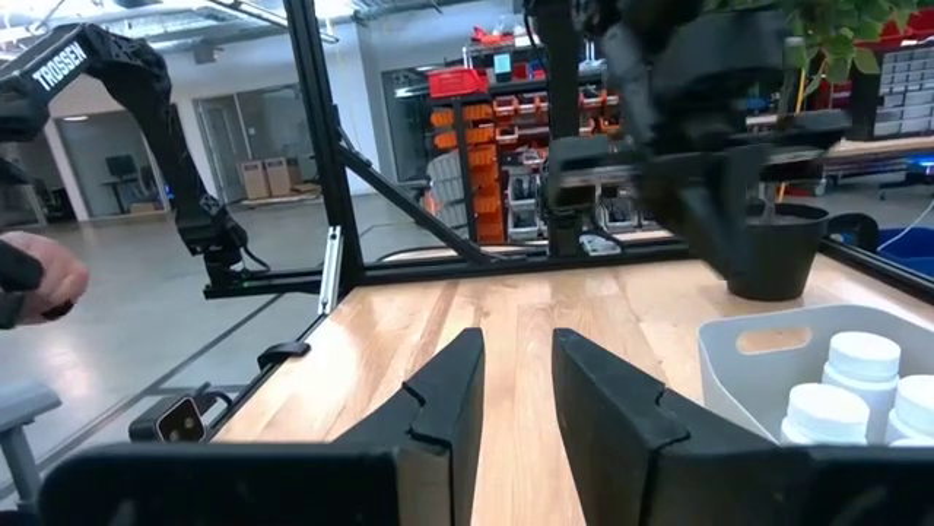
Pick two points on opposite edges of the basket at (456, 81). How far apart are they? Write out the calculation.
Actual size ≈ 30.6 cm
Opposite edges: (430, 85), (483, 77)
Apparent size = √((483 - 430)² + (85 - 77)²) = 54 px
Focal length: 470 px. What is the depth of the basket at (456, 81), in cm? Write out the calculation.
Depth = focal length · actual size / apparent size = 470 · 30.6 / 54 = 266.3 cm
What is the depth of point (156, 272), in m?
4.50
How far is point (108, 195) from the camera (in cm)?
489.1
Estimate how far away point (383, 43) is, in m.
4.86
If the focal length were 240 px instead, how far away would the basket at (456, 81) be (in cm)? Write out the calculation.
Depth = focal length · actual size / apparent size = 240 · 30.6 / 54 = 136.0 cm
